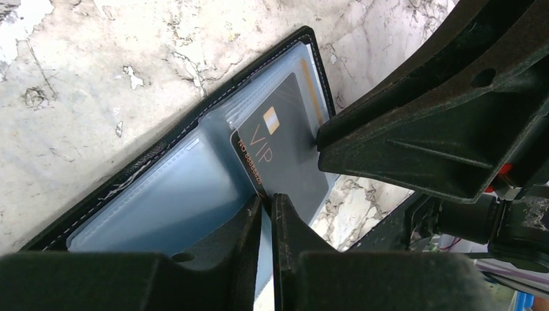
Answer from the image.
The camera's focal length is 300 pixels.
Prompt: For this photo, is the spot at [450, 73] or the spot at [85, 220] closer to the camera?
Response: the spot at [85, 220]

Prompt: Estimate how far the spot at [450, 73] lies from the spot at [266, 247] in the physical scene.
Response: 128mm

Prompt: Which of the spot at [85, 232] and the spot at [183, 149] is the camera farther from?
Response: the spot at [183, 149]

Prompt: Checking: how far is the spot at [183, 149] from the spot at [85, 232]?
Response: 44mm

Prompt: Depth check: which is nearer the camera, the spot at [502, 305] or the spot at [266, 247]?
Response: the spot at [266, 247]

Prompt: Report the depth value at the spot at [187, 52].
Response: 124mm

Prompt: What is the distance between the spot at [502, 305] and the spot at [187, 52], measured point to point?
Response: 805mm

